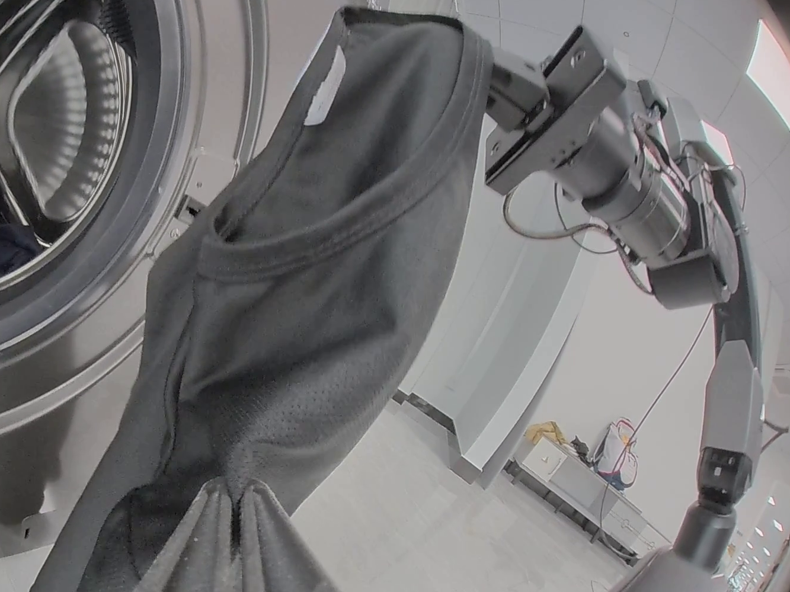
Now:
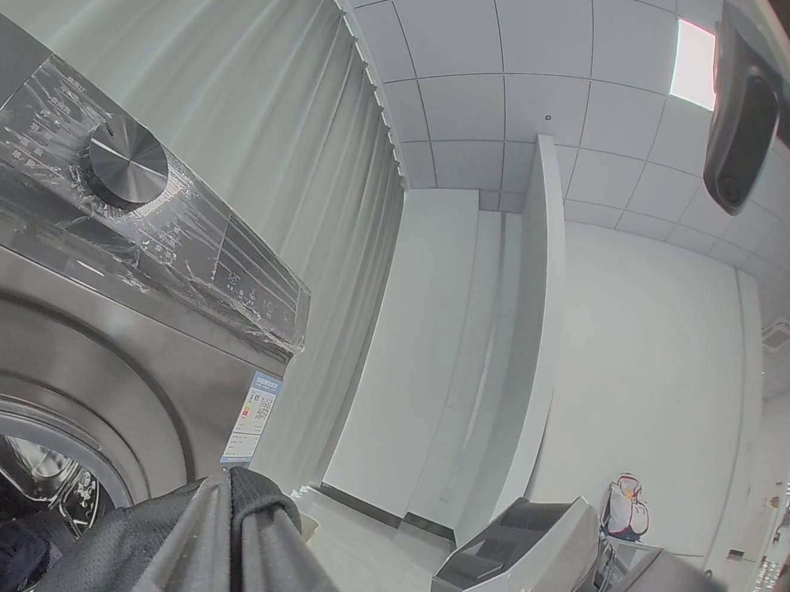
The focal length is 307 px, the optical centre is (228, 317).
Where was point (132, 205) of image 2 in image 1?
out of view
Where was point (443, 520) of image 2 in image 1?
[445, 409]
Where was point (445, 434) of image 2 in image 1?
[464, 323]
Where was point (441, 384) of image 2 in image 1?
[469, 271]
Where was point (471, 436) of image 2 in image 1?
[488, 331]
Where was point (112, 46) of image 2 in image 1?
out of view
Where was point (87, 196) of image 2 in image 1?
out of view
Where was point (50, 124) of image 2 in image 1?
out of view
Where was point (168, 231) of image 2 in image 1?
out of view
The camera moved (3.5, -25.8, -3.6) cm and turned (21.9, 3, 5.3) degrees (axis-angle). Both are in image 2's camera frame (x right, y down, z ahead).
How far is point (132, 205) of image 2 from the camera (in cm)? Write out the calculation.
In image 1: out of view, so can't triangulate
Estimated depth ≈ 17.9 cm
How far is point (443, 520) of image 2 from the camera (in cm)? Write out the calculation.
In image 1: (445, 409)
Lens distortion: too large to triangulate
Estimated depth ≈ 177.9 cm
